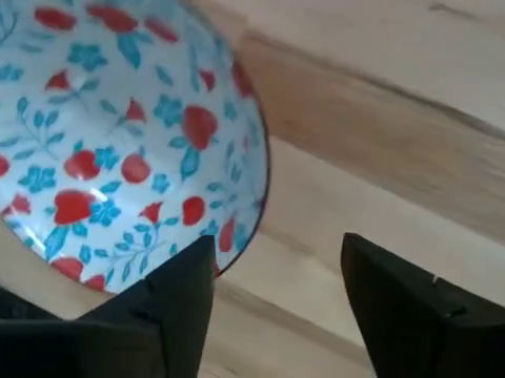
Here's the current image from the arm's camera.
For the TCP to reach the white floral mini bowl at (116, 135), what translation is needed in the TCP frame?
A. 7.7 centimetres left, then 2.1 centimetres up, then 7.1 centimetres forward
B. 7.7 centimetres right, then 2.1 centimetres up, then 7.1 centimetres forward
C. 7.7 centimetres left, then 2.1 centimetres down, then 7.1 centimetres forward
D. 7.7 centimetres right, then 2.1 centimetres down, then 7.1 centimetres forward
A
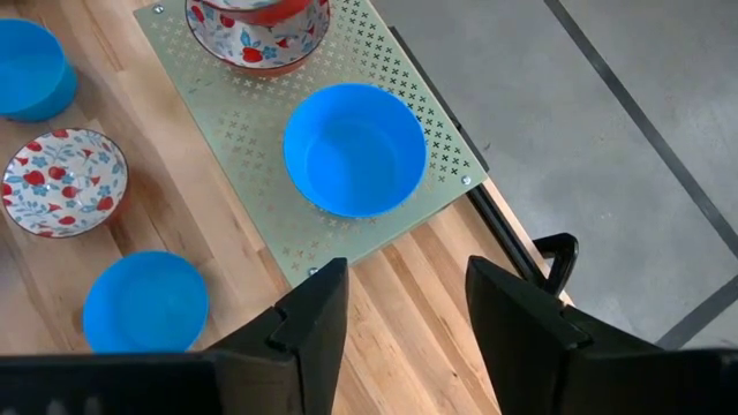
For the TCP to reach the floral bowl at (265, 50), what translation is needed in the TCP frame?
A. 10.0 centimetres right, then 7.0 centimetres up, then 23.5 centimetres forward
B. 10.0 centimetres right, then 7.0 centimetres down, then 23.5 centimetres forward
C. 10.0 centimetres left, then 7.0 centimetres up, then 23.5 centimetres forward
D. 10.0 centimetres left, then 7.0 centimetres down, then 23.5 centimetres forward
C
